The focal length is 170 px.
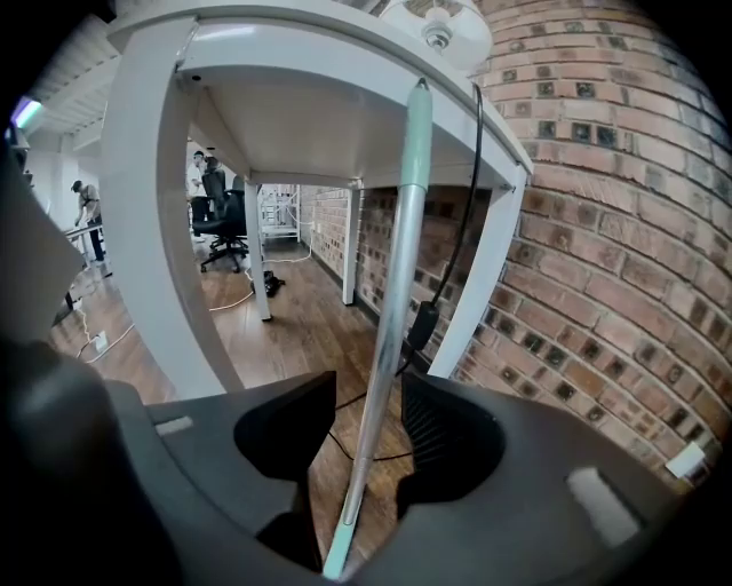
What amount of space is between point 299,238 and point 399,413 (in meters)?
2.693

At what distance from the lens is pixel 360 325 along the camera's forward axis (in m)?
0.936

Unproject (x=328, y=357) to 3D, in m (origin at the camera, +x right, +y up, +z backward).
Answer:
(-0.165, -0.291, -0.709)

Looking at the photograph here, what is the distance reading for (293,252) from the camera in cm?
207.4

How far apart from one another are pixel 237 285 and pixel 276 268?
17.78 inches

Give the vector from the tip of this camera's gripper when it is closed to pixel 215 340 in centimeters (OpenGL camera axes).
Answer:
(-14.8, 0.2, -3.3)

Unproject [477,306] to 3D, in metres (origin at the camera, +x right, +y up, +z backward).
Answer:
(0.254, -0.036, -0.357)

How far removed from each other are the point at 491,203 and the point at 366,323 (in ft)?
2.647

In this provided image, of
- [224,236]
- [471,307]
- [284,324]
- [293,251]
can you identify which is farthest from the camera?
[293,251]

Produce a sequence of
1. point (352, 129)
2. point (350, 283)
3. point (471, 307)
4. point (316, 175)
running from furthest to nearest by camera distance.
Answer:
point (350, 283), point (316, 175), point (471, 307), point (352, 129)

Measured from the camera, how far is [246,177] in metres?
0.500

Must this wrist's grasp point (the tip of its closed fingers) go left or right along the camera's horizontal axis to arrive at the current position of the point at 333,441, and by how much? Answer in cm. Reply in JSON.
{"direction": "left", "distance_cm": 9.2}

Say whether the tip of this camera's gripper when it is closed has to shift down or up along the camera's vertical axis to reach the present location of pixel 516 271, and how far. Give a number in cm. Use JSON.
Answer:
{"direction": "up", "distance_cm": 9.7}

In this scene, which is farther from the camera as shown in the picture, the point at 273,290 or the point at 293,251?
the point at 293,251

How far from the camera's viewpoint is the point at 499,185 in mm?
256

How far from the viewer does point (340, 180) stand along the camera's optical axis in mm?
747

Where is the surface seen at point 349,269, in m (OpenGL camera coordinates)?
(-0.104, 0.122, -1.003)

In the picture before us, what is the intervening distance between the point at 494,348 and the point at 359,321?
0.692 metres

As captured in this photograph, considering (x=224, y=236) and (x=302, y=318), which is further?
(x=224, y=236)

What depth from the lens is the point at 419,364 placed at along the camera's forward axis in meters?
0.667

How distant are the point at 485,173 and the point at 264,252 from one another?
2344mm

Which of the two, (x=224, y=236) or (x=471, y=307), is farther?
(x=224, y=236)

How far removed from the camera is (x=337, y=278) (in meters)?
1.342

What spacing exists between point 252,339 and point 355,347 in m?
0.503

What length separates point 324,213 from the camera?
1463 mm

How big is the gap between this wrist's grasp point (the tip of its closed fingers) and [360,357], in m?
0.669

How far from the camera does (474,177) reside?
0.133m
